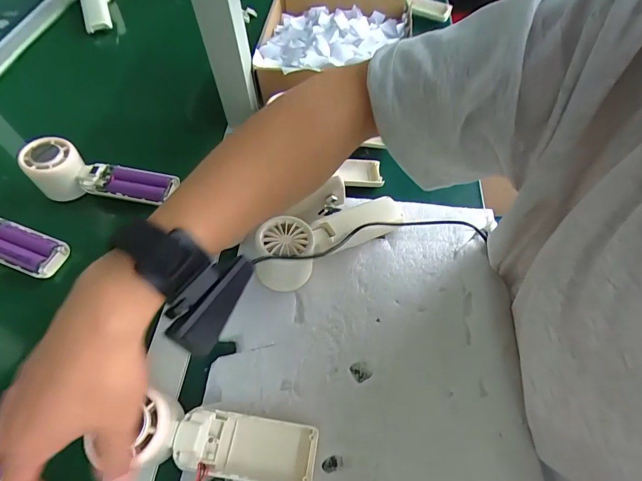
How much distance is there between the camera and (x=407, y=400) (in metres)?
0.303

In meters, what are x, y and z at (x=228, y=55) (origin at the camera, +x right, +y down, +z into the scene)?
(-0.105, -0.211, 0.403)

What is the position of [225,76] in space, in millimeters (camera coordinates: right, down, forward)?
(-115, -197, 425)

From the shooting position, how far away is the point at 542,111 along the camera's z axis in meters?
0.214

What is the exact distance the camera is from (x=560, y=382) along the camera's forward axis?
0.779ft

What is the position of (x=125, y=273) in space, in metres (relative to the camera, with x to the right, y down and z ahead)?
(-0.103, 0.017, 0.187)

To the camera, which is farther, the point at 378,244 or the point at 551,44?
the point at 378,244

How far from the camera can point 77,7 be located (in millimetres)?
622

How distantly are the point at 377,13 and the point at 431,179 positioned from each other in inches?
15.31

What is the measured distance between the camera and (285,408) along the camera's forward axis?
303 mm

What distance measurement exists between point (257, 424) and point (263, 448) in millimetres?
18

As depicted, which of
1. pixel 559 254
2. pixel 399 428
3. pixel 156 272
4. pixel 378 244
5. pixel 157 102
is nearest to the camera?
pixel 156 272

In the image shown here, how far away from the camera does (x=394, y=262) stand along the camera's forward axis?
0.373 m

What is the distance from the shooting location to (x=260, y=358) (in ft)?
1.056

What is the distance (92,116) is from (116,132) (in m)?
0.055

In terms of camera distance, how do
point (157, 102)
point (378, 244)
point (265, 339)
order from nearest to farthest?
point (265, 339) → point (378, 244) → point (157, 102)

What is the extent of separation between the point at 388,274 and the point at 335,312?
0.069 m

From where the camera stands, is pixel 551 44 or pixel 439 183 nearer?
pixel 551 44

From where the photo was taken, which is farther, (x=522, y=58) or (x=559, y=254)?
(x=559, y=254)

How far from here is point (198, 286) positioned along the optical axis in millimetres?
227

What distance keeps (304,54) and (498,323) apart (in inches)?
15.43

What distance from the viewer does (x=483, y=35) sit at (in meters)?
0.213

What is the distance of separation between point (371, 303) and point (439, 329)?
68 millimetres
